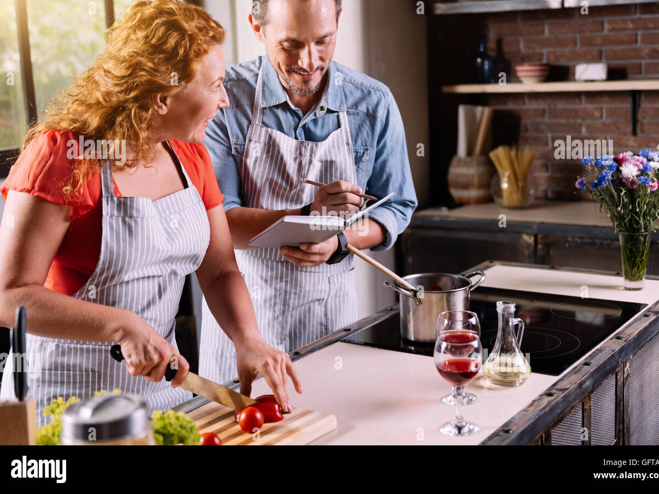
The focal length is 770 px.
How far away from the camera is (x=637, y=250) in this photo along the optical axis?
8.10 feet

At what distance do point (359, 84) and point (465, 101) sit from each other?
224 centimetres

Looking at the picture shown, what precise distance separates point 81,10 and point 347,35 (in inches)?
55.0

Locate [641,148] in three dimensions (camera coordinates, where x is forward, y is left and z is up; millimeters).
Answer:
(4163, -1698, 538)

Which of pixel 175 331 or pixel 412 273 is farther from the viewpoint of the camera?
pixel 412 273

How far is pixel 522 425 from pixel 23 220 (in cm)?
108

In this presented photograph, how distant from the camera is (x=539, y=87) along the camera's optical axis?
4.18 metres

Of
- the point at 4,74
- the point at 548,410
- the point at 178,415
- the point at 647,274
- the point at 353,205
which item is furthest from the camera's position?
the point at 647,274

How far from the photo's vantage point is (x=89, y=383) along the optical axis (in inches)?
70.5

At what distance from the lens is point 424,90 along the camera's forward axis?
15.1 feet

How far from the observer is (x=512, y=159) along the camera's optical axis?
4.20 m

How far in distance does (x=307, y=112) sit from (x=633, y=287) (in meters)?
1.20

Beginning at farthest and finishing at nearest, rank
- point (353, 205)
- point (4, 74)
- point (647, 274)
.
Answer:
point (647, 274)
point (4, 74)
point (353, 205)

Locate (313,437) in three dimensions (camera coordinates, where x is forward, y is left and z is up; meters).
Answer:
(1.47, 0.03, -0.36)

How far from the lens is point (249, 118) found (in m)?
2.47

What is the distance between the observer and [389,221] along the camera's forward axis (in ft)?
8.25

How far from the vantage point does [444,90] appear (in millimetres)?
4430

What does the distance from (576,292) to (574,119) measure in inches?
82.4

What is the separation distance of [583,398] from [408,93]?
297 centimetres

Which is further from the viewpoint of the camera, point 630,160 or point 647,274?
point 647,274

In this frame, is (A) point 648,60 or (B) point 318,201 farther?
(A) point 648,60

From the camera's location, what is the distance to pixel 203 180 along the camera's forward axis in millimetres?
1991

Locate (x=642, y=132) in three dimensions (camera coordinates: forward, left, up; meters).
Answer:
(4.15, -1.70, 0.62)
